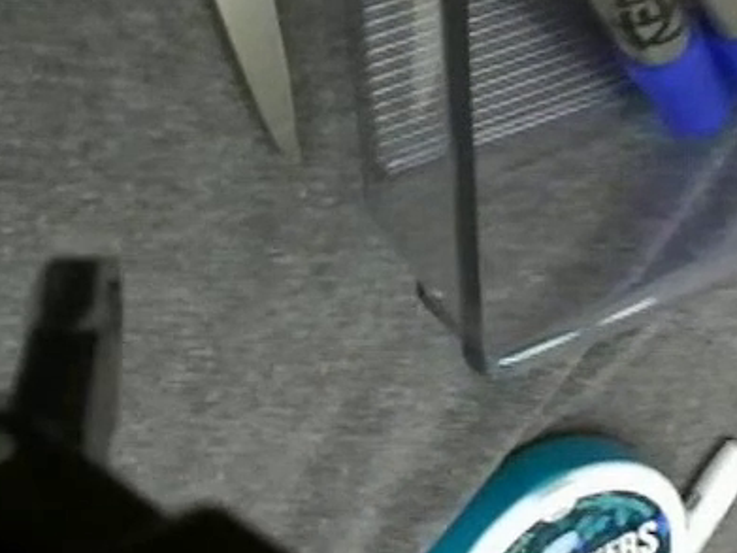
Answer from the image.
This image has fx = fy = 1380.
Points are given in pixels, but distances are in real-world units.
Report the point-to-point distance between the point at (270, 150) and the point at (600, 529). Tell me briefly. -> Approximately 150 millimetres.
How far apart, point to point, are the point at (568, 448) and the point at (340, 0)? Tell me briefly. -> Around 150 millimetres, point to point.
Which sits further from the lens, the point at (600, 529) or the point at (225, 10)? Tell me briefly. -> Probably the point at (600, 529).
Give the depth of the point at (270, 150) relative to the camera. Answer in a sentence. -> I'd say 297 millimetres.
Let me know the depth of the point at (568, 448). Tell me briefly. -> About 379 millimetres from the camera.
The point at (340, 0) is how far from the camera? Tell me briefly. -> Roughly 287 millimetres.
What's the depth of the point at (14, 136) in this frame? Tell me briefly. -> 265 millimetres or so.
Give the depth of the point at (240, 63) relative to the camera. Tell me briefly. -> 279 millimetres.
